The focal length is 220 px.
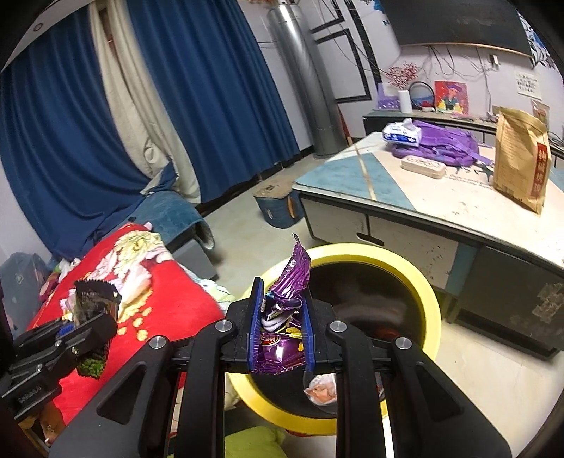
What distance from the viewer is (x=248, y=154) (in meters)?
2.001

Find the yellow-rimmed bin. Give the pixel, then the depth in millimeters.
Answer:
(428, 299), 203 millimeters

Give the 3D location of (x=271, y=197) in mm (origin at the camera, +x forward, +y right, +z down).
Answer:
(1274, -50, -199)

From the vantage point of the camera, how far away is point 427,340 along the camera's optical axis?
0.552 feet

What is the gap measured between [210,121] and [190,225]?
1189 millimetres

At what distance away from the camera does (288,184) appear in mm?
1332

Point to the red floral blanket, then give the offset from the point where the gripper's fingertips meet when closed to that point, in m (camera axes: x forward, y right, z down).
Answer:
(170, 292), offset (0.135, -0.154, 0.049)

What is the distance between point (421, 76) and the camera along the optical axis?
115.6 centimetres

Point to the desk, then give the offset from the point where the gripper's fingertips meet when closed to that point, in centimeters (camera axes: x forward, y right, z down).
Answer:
(440, 208), offset (30.5, 40.1, -9.4)

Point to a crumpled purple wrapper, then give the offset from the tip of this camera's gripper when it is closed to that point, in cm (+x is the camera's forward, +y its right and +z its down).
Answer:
[286, 302], offset (-3.0, 0.2, -0.3)

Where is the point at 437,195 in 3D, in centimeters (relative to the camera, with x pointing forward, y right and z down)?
(47.2, 43.2, -9.8)

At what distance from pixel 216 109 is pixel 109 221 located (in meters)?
1.325

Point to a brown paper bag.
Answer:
(521,158)

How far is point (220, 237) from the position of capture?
5.181ft

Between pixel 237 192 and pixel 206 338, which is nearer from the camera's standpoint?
pixel 206 338

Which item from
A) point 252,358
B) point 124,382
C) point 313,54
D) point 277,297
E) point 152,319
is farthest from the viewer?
point 313,54

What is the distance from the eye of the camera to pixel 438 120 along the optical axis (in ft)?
3.444

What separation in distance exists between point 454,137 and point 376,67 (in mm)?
1464

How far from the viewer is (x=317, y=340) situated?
0.073 metres

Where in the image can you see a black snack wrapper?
(94, 299)

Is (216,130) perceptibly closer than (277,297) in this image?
No

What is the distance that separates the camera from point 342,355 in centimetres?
6.6

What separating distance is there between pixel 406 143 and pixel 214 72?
1762mm
